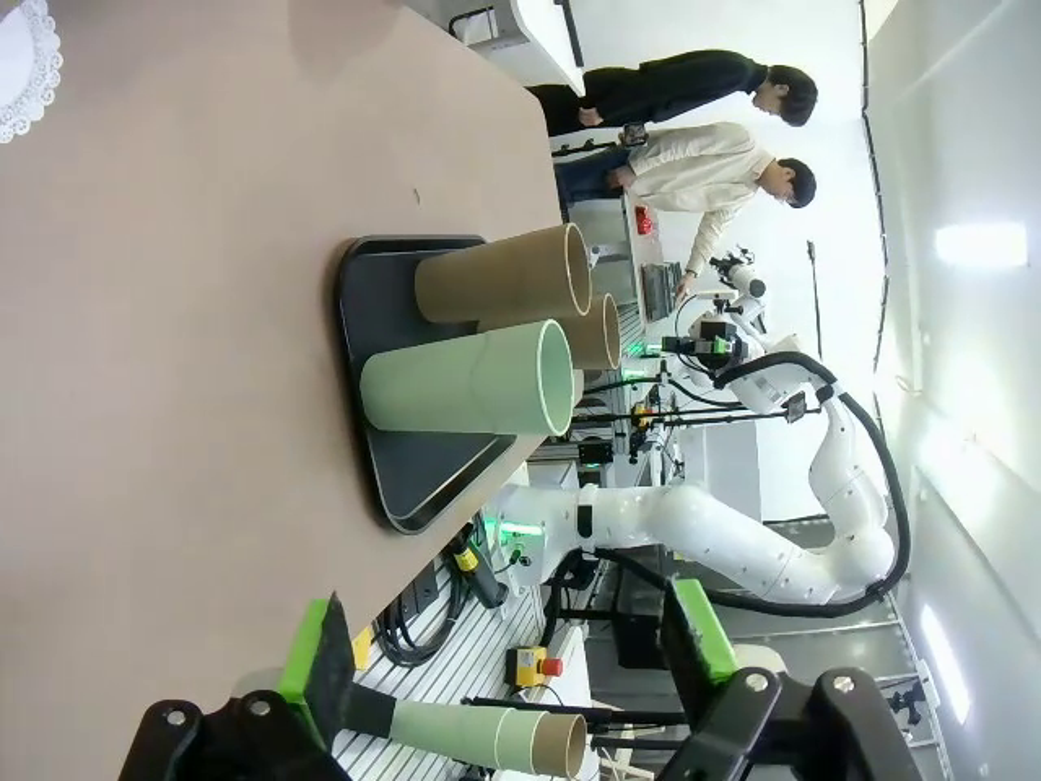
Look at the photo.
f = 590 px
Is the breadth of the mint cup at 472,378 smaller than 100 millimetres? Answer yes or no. Yes.
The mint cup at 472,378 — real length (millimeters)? Approximately 173 millimetres.
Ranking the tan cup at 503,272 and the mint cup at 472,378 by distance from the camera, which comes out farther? The tan cup.
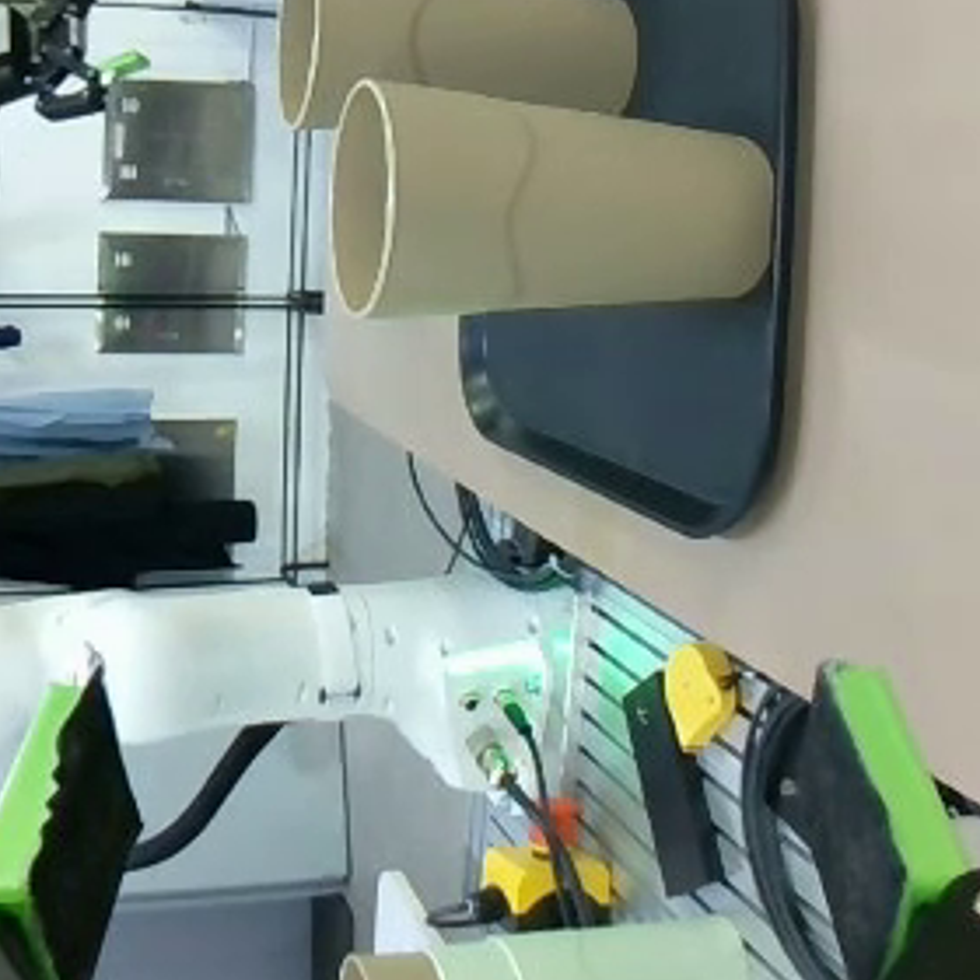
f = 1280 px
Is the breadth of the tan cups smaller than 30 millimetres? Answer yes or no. No.
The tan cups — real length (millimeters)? Approximately 171 millimetres.
